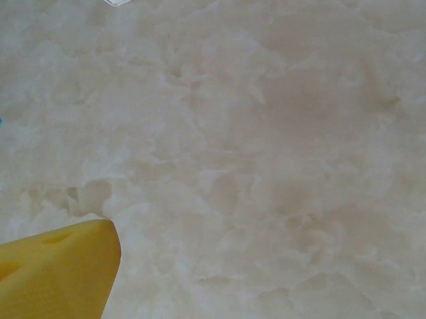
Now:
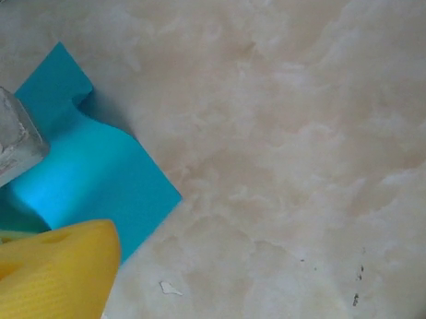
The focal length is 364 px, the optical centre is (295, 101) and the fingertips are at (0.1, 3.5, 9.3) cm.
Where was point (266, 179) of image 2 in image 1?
[401, 245]
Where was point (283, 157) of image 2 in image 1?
[423, 224]
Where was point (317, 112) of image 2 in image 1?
out of view
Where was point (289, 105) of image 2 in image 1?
out of view
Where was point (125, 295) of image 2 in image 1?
out of view
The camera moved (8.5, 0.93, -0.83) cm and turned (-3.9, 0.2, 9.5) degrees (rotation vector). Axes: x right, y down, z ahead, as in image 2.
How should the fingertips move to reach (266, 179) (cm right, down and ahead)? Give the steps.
Match in image 1: (401, 245)
Lens distortion: small
Without the rotation = (401, 245) rotated by (3.9, -0.2, -9.5) degrees = (417, 198)
Shift in x = 417 - 266 = 151 px
Pixels from centre = 417 - 295 = 122 px
Depth = (focal length × move right - pixels from centre × move ahead) / shift = (364 × 8.5 - 122 × (-0.83)) / 151 = (3094 - (-101.26)) / 151 = 3195.26 / 151 = 21.2 cm
Right of the camera = (x - centre x) × depth / focal length = (266 - 295) × 21.2 / 364 = -1.7 cm
Down from the camera = (y - centre y) × depth / focal length = (179 - 101) × 21.2 / 364 = 4.5 cm
From the fingertips = (right, down, depth) - fingertips = (-1.7, 4.5, 21.2) - (0.1, 3.5, 9.3) = (-1.8, 1.0, 11.9) cm
Between the fingers? no
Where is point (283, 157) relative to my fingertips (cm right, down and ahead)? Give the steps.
Match in image 1: (423, 224)
Lens distortion: small
Without the rotation = (423, 224) rotated by (3.9, -0.2, -9.5) degrees = (435, 175)
Shift in x = 435 - 283 = 152 px
Pixels from centre = 435 - 295 = 140 px
Depth = (focal length × move right - pixels from centre × move ahead) / shift = (364 × 8.5 - 140 × (-0.83)) / 152 = (3094 - (-116.2)) / 152 = 3210.2 / 152 = 21.1 cm
Right of the camera = (x - centre x) × depth / focal length = (283 - 295) × 21.1 / 364 = -0.7 cm
Down from the camera = (y - centre y) × depth / focal length = (157 - 101) × 21.1 / 364 = 3.2 cm
From the fingertips = (right, down, depth) - fingertips = (-0.7, 3.2, 21.1) - (0.1, 3.5, 9.3) = (-0.8, -0.3, 11.8) cm
Between the fingers? no
